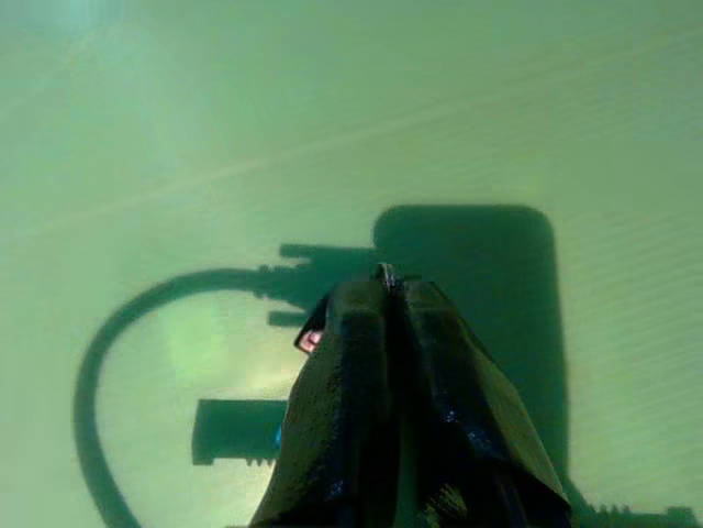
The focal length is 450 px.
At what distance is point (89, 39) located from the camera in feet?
0.445

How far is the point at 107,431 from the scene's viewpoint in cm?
10.7

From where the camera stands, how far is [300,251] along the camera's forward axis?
0.115 m

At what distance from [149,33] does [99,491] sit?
0.418 feet

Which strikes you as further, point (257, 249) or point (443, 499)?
point (257, 249)

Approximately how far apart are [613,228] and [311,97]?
0.089 meters

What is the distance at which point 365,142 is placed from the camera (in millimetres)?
121

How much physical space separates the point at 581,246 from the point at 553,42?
6.0 cm

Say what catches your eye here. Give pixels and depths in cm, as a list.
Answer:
- small metal key [385, 272]: 11.0 cm

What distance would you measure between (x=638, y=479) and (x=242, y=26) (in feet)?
0.518

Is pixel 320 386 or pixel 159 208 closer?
pixel 320 386

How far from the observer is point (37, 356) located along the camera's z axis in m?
0.109

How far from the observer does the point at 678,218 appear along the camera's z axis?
11.5 cm

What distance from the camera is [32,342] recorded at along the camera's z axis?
0.361 ft

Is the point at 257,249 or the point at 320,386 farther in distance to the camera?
the point at 257,249

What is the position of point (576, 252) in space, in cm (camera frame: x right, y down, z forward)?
(5.7, -0.2, 11.4)

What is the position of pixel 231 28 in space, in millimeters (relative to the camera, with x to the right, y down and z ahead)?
(-37, -70, 134)

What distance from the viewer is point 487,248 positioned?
11.5 centimetres
